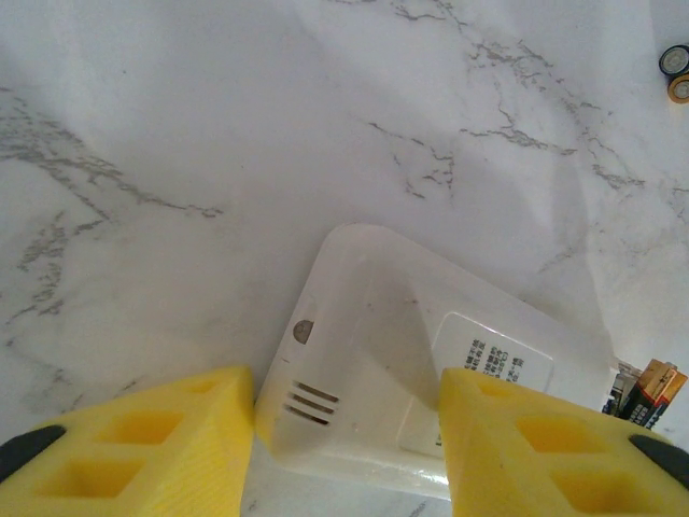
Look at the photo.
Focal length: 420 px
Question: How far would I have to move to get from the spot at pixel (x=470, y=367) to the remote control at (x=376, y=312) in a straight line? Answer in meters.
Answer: 0.028 m.

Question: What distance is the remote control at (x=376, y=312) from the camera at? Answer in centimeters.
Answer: 8.8 cm.

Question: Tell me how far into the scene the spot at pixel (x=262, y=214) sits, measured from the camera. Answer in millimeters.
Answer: 91 mm.

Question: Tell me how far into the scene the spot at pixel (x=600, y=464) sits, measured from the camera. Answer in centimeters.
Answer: 5.8 cm.

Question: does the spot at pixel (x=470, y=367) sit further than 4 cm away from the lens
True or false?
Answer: True.

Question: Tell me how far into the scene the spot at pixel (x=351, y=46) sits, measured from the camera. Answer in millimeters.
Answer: 97 mm.

